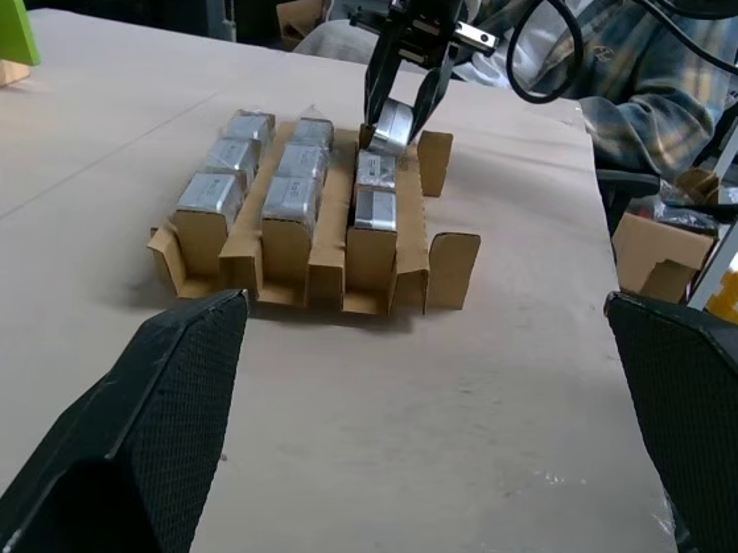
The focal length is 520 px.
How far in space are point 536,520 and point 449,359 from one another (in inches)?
3.44

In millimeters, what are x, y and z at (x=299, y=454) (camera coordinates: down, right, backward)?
(74, -29, -216)

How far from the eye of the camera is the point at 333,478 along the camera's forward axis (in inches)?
8.22

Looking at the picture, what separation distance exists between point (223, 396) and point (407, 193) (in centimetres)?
24.1

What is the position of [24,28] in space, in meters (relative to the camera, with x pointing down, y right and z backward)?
(-0.225, -0.311, -0.467)

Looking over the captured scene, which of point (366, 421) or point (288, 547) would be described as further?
point (366, 421)

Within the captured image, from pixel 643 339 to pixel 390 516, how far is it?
0.14 m

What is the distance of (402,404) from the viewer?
0.790ft

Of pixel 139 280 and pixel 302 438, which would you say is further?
pixel 139 280

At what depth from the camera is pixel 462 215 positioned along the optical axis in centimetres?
38.7

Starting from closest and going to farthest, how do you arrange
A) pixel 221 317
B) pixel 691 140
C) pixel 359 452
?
pixel 221 317 → pixel 359 452 → pixel 691 140

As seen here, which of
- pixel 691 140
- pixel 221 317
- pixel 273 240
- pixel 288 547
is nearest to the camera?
pixel 221 317

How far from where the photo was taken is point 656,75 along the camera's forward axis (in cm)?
79.4

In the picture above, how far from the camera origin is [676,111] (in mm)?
748

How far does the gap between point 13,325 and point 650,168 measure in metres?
0.78

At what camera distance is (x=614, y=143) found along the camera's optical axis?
0.76 meters

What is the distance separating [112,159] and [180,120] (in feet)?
0.30

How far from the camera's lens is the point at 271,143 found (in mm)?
355

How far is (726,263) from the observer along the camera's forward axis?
137.1 cm

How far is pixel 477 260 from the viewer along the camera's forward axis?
1.115ft

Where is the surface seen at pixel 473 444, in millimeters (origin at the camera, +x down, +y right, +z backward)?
(73, 45, -227)

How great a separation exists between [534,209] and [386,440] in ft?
0.82

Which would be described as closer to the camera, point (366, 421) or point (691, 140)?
point (366, 421)
